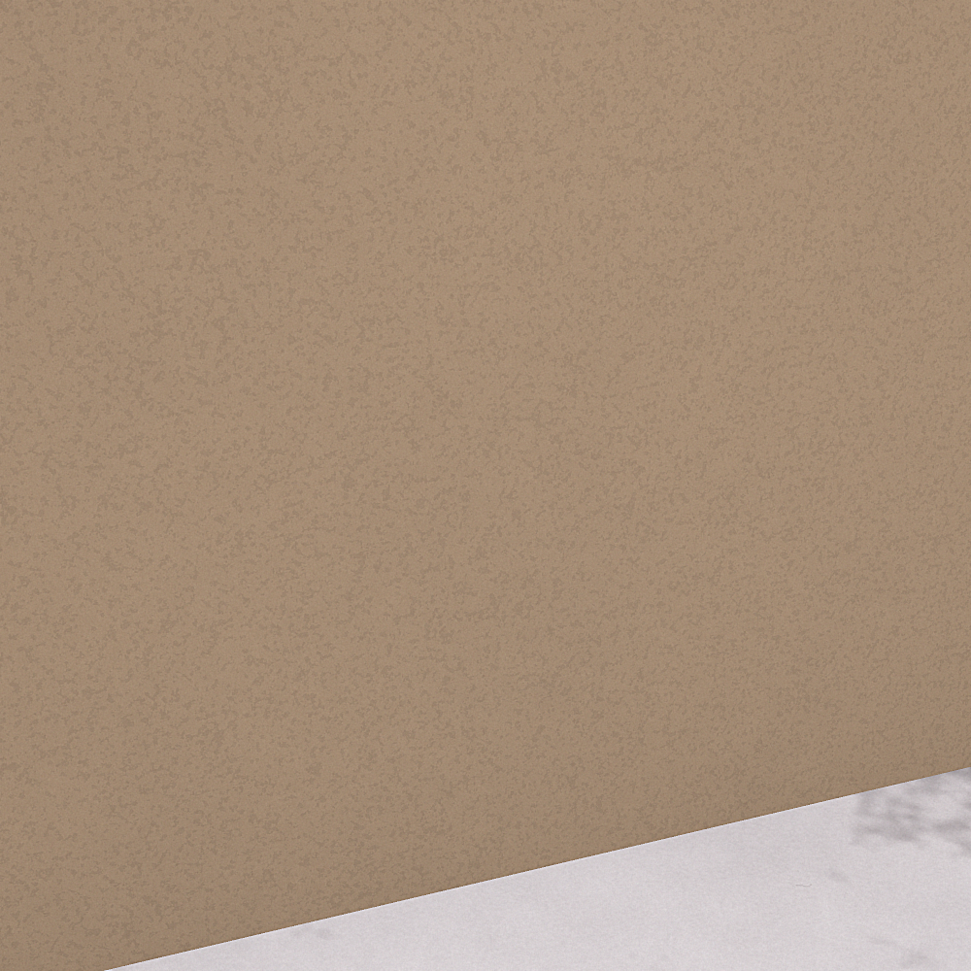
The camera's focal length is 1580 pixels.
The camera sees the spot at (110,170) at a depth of 6.9 in.
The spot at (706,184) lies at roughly 8.0 in from the camera.
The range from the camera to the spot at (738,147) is 8.0 in.
